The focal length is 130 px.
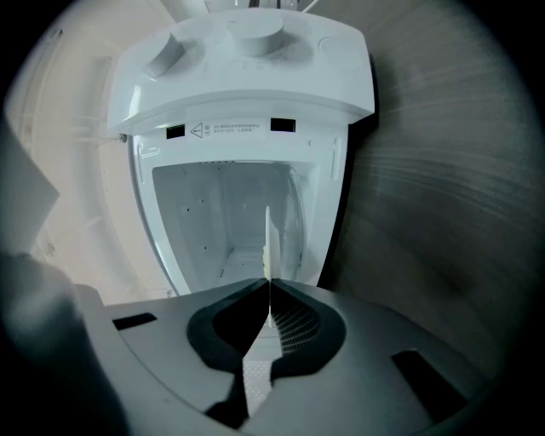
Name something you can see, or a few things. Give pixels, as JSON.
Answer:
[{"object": "plate", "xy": [268, 243]}]

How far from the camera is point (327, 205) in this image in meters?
0.130

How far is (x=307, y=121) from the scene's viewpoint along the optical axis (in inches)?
3.82

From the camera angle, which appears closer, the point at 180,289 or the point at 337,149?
the point at 337,149

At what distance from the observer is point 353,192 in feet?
0.447

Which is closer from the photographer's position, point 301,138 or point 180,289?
point 301,138

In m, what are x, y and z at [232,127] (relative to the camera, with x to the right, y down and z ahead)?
(-0.035, -0.080, 0.098)

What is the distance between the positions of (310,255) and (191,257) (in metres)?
0.189

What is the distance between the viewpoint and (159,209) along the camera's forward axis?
0.125 m

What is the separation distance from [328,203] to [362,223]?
0.044 metres

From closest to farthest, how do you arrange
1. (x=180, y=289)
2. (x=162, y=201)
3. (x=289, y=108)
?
(x=289, y=108) < (x=162, y=201) < (x=180, y=289)

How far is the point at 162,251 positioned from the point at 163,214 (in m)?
0.058

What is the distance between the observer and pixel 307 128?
0.101 metres

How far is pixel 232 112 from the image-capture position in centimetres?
9.1

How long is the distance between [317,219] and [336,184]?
42 mm

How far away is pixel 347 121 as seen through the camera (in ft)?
0.311

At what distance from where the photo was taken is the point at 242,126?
98mm

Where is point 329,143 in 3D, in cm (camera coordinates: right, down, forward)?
(5.5, -7.0, 10.7)
